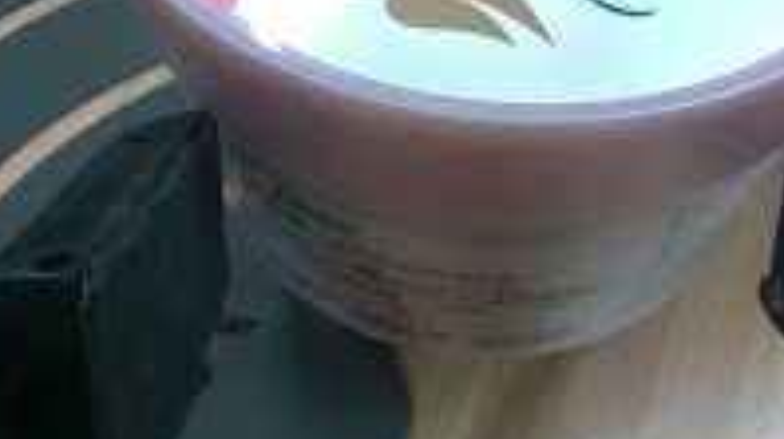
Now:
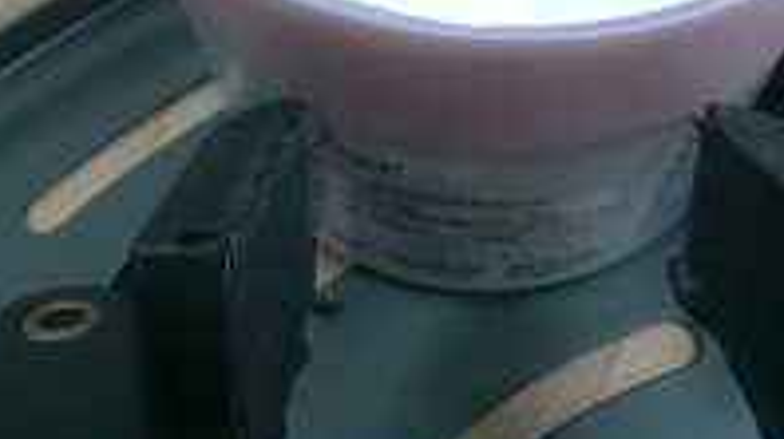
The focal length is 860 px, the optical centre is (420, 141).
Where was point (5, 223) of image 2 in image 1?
out of view
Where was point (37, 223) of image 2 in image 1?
out of view
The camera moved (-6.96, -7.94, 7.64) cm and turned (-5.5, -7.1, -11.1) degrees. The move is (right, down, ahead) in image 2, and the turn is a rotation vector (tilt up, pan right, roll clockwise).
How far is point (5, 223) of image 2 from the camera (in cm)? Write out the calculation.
Match in image 1: out of view, so can't triangulate
Depth by eye ≈ 14.7 cm
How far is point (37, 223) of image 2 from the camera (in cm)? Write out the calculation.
Match in image 1: out of view, so can't triangulate
Depth by eye ≈ 14.8 cm
